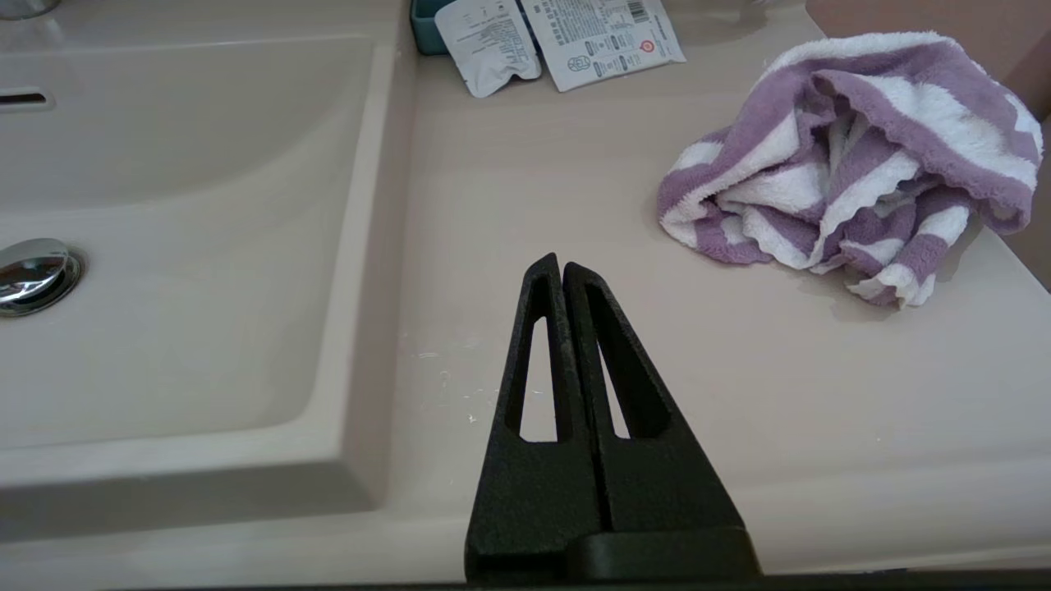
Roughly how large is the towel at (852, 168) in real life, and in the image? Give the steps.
Real size: about 13.4 cm
Edge pixels: (825, 272), (889, 32)
Apparent size = sqrt((889 - 825)^2 + (272 - 32)^2) = 248 px
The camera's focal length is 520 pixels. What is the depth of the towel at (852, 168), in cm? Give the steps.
Depth = focal length * real size / apparent size = 520 * 13.4 / 248 = 28.1 cm
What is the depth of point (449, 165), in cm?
36.1
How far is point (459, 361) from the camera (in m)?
0.27
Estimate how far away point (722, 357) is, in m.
0.27
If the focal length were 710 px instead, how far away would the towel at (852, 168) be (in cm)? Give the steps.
Depth = focal length * real size / apparent size = 710 * 13.4 / 248 = 38.4 cm
